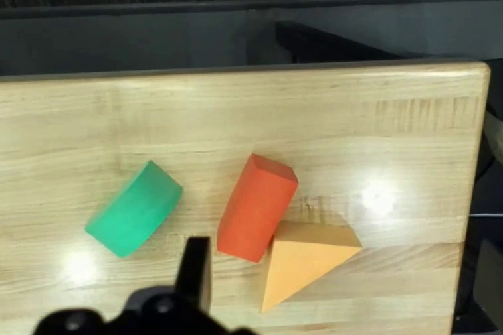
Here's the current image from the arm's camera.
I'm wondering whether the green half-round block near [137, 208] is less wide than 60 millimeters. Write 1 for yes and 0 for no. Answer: 1
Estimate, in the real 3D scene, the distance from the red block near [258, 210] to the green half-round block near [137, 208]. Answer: 90 millimeters
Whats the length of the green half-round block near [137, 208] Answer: 75 millimeters
